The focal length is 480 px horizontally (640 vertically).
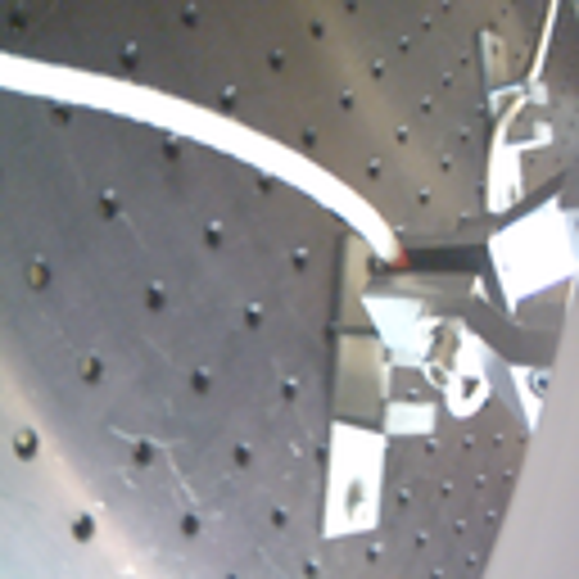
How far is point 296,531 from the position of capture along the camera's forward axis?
0.168 m

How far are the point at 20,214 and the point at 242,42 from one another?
8.7cm

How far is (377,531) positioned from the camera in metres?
0.194

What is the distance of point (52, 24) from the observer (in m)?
0.121

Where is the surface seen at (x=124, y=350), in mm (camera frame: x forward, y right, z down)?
(133, -47, 12)

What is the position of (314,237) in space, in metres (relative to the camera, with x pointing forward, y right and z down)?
(0.177, 0.010, -0.015)

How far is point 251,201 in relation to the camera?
161 mm

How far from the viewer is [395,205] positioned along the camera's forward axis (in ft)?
0.674

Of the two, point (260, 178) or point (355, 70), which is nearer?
point (260, 178)

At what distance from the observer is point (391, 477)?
0.657ft

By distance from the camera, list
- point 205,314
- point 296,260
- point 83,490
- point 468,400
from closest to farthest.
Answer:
point 83,490 → point 205,314 → point 296,260 → point 468,400

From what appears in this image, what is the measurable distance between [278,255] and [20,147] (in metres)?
0.088

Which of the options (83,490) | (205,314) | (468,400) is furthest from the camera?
(468,400)

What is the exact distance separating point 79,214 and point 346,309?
3.95 inches

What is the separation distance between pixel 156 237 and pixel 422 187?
131mm

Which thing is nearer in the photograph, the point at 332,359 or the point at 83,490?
the point at 83,490

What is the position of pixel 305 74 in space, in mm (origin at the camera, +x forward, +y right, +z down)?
(177, 7, -63)

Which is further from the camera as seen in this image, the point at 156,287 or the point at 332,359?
the point at 332,359

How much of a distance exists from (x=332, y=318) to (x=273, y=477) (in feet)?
0.163

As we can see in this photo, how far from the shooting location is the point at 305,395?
0.173 metres

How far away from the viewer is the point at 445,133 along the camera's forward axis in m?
0.231

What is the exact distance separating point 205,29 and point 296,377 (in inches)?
3.78

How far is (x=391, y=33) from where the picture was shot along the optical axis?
209mm
